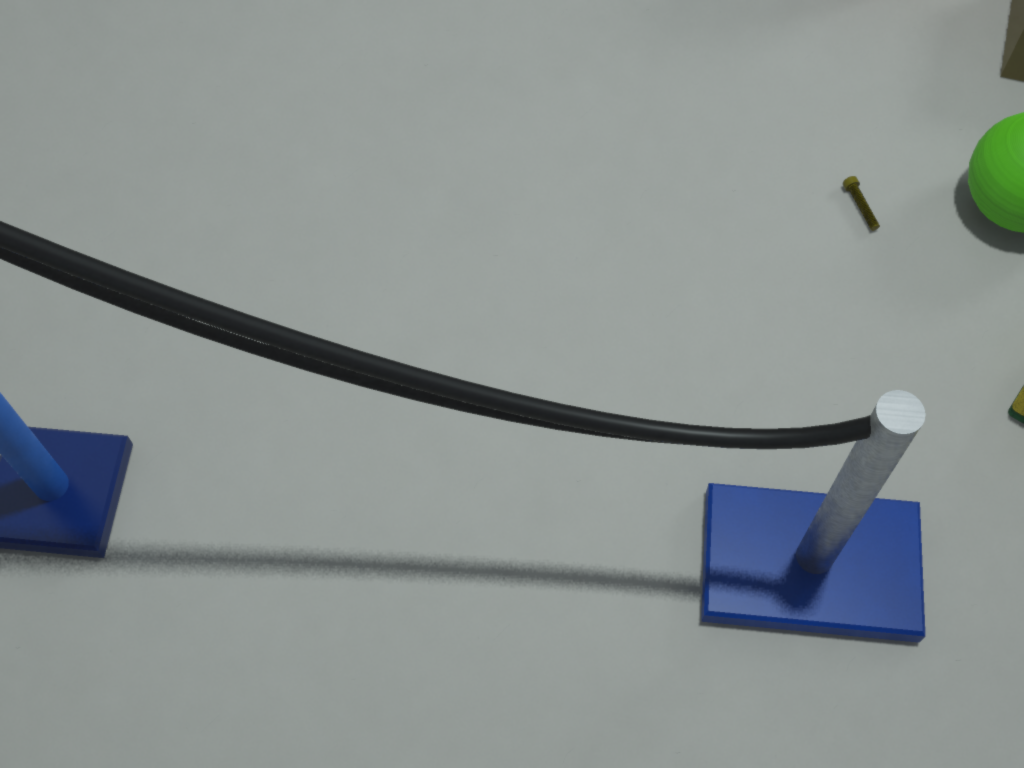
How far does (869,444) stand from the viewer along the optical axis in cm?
53.4

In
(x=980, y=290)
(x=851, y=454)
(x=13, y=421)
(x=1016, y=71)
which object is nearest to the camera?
(x=851, y=454)

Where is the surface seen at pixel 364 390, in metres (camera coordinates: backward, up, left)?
(-0.731, -0.004, 0.082)

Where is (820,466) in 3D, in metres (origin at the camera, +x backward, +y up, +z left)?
(-0.709, -0.045, -0.167)

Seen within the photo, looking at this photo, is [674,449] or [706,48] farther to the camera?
[706,48]

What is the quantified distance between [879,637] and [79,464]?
1.397 ft

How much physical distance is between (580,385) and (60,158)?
353 millimetres

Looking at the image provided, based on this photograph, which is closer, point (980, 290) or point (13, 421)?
point (13, 421)

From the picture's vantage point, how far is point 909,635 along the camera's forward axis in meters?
0.654

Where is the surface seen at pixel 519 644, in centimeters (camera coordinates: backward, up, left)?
(-66.6, -13.2, -0.4)

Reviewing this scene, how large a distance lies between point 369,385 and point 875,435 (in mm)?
206

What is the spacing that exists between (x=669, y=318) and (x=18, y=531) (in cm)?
37.2

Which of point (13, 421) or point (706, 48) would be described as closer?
point (13, 421)

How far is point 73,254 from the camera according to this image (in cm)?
47.6

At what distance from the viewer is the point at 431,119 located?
817mm

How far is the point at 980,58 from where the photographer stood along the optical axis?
0.836 m

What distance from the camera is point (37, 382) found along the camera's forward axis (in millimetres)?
735

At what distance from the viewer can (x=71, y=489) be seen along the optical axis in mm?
690

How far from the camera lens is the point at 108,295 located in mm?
496

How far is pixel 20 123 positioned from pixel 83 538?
0.961ft

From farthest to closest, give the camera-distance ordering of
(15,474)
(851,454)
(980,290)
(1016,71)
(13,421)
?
(1016,71) → (980,290) → (15,474) → (13,421) → (851,454)

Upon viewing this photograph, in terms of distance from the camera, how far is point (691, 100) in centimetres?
82.2

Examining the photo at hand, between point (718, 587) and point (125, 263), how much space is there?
0.390 meters
